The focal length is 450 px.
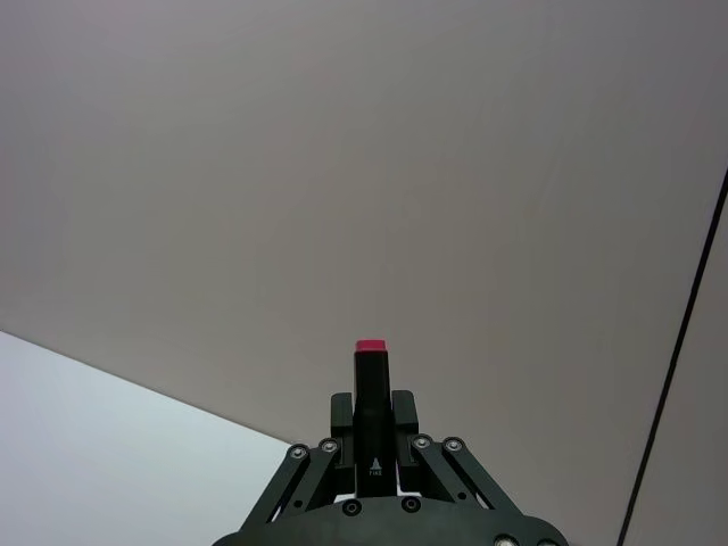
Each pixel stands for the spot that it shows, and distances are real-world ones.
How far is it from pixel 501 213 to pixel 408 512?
29.3cm

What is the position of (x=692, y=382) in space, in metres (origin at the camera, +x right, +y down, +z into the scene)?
(0.242, 0.080, 0.324)

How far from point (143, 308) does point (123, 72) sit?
0.28 metres

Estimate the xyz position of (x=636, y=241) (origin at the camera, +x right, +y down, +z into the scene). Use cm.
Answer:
(19.8, -2.3, 31.9)

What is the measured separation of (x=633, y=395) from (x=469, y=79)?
0.906ft

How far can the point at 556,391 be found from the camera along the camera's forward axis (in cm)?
37.2

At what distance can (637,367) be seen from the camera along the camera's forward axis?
13.36 inches

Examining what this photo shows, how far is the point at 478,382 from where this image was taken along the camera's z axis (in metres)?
0.40

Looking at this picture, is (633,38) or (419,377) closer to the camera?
(633,38)

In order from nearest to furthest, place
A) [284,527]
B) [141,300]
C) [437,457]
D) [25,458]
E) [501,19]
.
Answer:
[284,527] → [437,457] → [501,19] → [25,458] → [141,300]

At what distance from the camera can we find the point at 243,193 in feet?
1.51

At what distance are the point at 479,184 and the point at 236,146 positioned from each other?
0.802 feet

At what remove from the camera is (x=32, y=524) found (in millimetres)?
395

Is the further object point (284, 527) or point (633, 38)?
point (633, 38)

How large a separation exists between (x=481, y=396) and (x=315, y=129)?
286 millimetres

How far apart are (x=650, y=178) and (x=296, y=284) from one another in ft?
1.04

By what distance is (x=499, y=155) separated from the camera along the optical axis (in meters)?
0.35

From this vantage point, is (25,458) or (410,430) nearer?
(410,430)

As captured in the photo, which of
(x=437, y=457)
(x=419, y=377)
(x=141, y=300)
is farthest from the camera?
(x=141, y=300)

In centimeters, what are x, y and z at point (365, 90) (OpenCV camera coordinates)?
(0.4, -15.6, 38.0)

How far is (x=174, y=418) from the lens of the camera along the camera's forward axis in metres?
0.54

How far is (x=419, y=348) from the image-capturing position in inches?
16.50

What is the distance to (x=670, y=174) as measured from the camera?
301 millimetres
